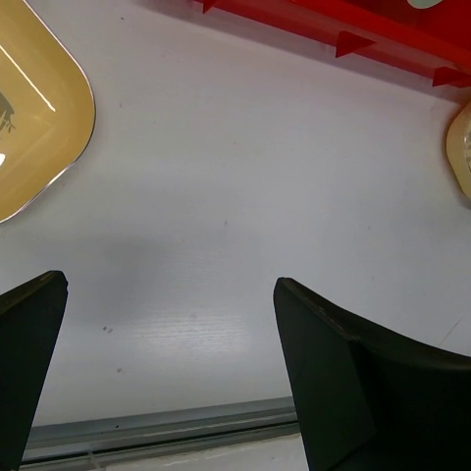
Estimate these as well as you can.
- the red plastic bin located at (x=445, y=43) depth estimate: 33 centimetres
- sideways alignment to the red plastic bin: 23 centimetres to the right
